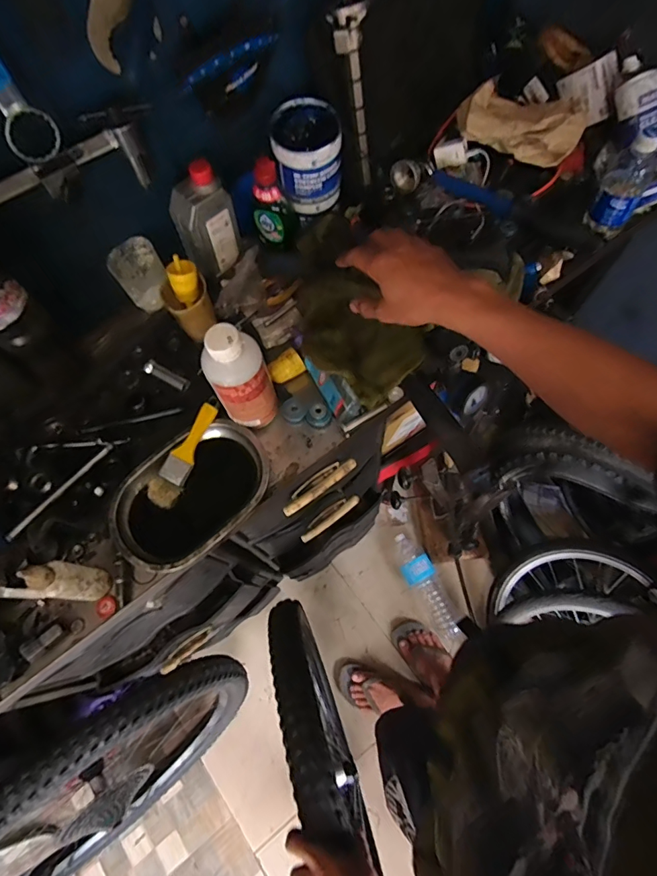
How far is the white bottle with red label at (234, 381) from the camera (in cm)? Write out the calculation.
Edges: (216, 323), (259, 428)
Actual size ≈ 14.5 cm
Size in the image = √((259 − 216)² + (428 − 323)²) = 113 px
Focal length ≈ 460 px
Distance from the camera = focal length × actual size ÷ size in the image = 460 × 14.5 ÷ 113 = 59.0 cm
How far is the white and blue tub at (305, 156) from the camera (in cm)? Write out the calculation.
Edges: (305, 96), (305, 216)
Actual size ≈ 18.1 cm
Size in the image = 216 − 96 = 120 px
Distance from the camera = focal length × actual size ÷ size in the image = 460 × 18.1 ÷ 120 = 69.4 cm
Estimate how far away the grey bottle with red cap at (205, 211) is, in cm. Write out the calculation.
Edges: (189, 165), (232, 268)
Actual size ≈ 16.8 cm
Size in the image = √((232 − 189)² + (268 − 165)²) = 112 px
Distance from the camera = focal length × actual size ÷ size in the image = 460 × 16.8 ÷ 112 = 69.0 cm
